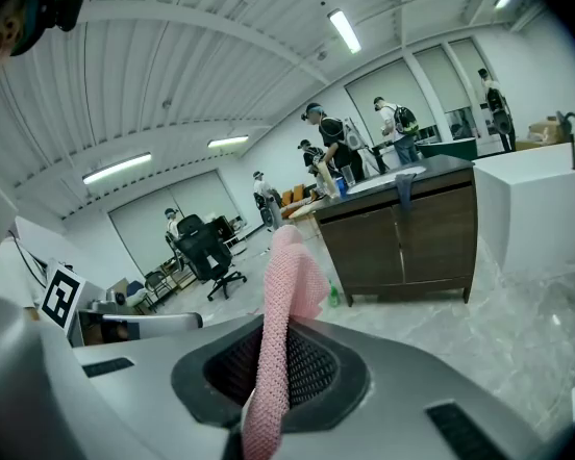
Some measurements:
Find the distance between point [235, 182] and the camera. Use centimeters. Roughly 514.8 centimeters.
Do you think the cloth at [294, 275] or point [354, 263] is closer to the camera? The cloth at [294, 275] is nearer the lens.
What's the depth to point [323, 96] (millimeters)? I'd say 3273 millimeters.
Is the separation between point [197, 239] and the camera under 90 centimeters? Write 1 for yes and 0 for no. 0
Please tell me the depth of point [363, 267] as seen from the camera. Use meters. Maybe 0.867 meters.
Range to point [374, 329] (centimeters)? I'd estimate 80.4 centimeters.
